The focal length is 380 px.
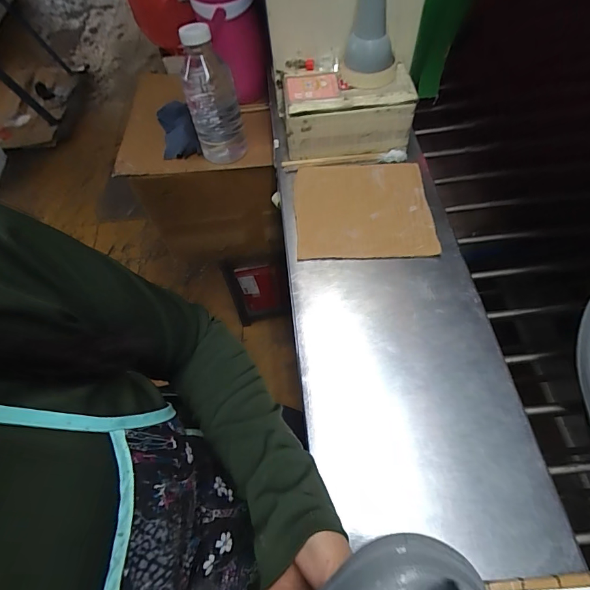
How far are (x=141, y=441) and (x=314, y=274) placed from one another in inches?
12.82

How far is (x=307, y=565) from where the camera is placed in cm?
23.0

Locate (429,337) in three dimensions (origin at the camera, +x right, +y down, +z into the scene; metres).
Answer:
(0.161, 0.050, 0.456)

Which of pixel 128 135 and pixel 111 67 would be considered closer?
pixel 128 135

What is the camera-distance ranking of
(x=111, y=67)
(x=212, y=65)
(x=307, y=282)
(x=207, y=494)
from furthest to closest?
(x=111, y=67) → (x=212, y=65) → (x=307, y=282) → (x=207, y=494)

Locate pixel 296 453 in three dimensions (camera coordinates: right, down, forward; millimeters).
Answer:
(1, 119, 286)

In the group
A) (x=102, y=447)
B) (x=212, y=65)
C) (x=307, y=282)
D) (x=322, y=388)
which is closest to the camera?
(x=102, y=447)

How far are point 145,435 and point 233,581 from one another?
204 mm

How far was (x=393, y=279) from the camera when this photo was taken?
0.498 metres

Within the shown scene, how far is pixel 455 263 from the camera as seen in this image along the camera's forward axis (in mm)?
511

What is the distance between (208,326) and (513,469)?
0.338 meters

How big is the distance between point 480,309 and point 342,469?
258mm

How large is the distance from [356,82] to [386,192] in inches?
6.64

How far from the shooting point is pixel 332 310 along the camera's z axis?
0.484 meters

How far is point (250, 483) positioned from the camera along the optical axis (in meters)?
0.279

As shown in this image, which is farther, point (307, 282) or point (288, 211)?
point (288, 211)

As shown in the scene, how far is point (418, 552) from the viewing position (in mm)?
182

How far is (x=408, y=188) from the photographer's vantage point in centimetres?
55.8

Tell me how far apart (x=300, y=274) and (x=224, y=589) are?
348mm

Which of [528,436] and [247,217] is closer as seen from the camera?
[528,436]

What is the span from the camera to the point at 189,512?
0.264 metres

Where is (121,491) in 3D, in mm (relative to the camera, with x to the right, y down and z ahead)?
(-95, 108, 210)

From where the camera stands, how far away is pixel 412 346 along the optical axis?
1.481 feet
